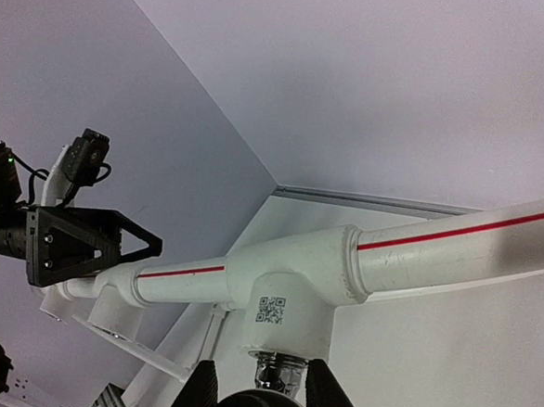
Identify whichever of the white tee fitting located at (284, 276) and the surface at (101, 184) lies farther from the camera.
surface at (101, 184)
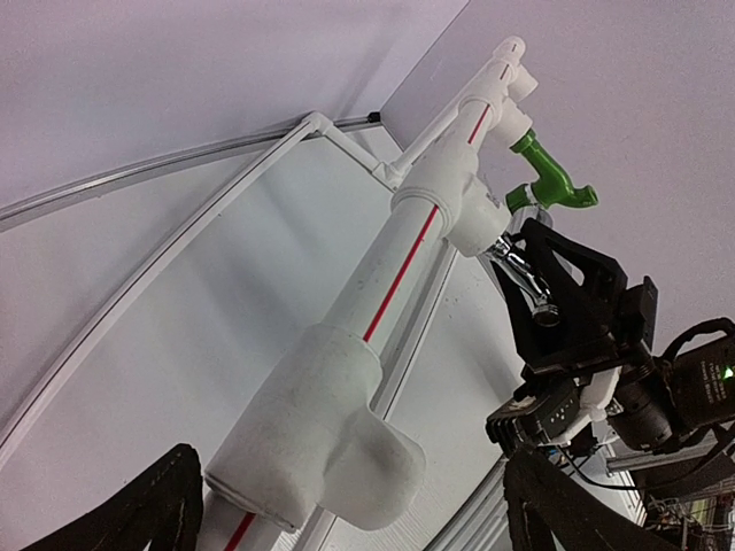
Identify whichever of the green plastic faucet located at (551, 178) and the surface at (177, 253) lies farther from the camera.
surface at (177, 253)
